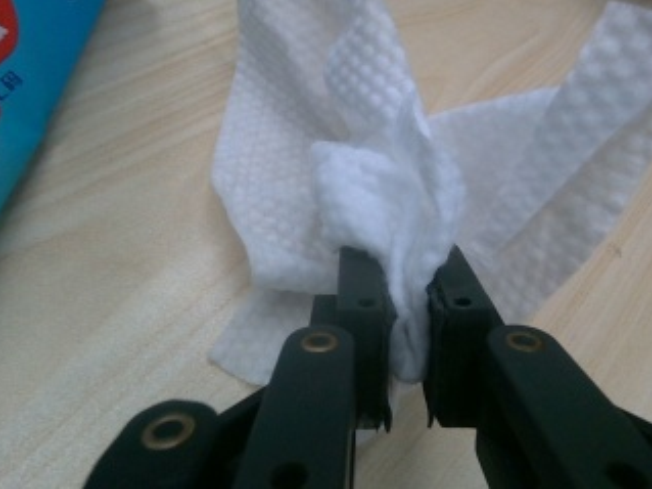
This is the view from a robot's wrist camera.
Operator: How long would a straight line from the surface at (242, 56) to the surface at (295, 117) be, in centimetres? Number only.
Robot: 2.6
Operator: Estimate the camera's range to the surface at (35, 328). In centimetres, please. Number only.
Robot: 10.0
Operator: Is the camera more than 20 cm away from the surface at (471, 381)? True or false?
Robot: False.
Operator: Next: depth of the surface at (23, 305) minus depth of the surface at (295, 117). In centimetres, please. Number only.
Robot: -2.2
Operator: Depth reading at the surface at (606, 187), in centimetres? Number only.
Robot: 9.4
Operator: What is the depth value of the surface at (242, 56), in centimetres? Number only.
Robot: 13.0
